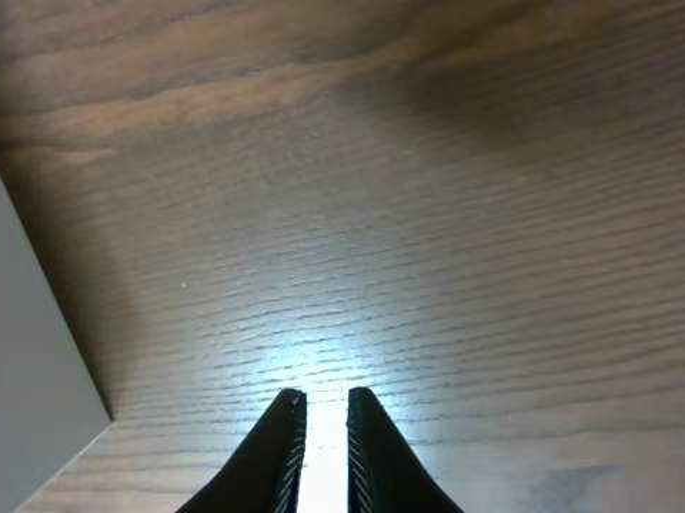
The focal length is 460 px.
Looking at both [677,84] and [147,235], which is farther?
[147,235]

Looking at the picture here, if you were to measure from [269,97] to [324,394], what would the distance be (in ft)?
0.449

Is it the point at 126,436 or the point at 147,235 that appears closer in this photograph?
the point at 147,235

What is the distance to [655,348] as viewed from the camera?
0.640 ft

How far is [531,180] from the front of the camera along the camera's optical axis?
7.47 inches

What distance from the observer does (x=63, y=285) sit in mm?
226

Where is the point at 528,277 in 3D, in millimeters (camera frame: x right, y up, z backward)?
(78, -9, -197)

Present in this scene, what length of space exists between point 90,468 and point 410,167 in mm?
230

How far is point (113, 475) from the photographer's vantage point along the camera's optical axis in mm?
243

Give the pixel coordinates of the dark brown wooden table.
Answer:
(515, 214)

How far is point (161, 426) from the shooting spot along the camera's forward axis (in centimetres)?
23.4

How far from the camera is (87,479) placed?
246mm

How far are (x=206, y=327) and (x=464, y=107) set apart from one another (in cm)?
15.2

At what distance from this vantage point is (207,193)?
20.8 centimetres

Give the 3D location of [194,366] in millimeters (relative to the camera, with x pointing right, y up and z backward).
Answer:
(-73, -54, -225)

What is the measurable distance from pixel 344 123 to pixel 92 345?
16.8cm

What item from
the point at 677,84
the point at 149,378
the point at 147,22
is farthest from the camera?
the point at 149,378

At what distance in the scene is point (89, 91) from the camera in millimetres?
207
